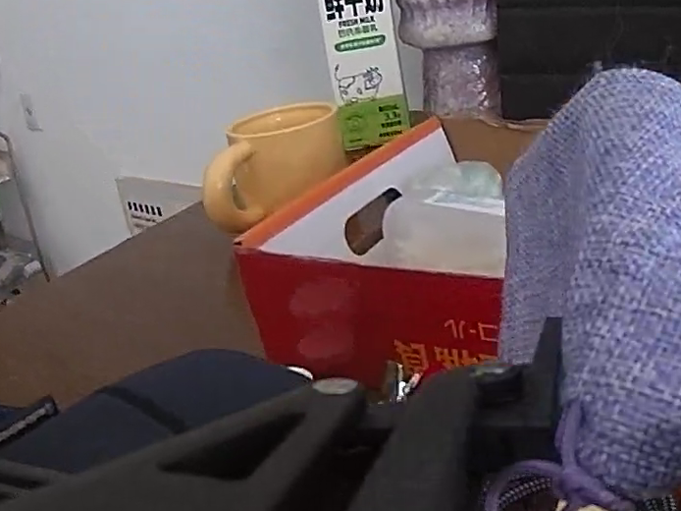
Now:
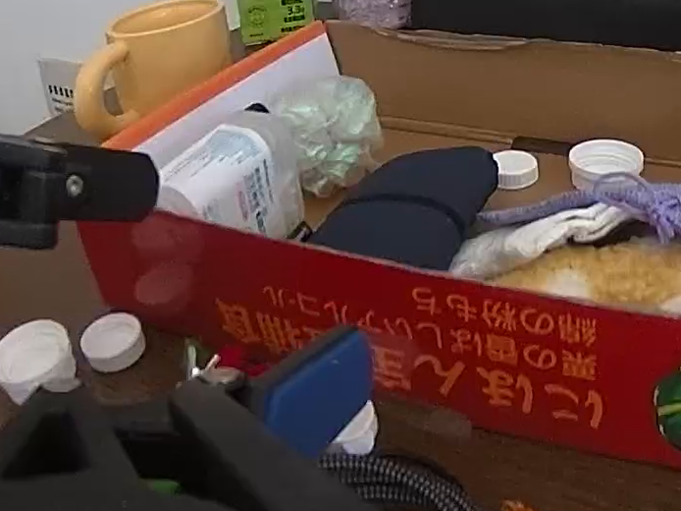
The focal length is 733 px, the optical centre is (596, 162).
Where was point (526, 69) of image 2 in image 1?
hidden
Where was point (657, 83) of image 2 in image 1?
out of view
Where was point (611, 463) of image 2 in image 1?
out of view
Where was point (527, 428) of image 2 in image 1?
hidden
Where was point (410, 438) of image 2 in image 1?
hidden
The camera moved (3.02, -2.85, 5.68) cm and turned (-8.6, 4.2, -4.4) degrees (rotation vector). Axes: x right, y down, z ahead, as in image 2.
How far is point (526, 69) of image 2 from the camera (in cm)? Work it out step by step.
In image 1: hidden, so can't triangulate
Depth ≈ 43.1 cm
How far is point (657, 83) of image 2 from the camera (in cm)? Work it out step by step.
In image 1: out of view, so can't triangulate
Depth ≈ 41.5 cm
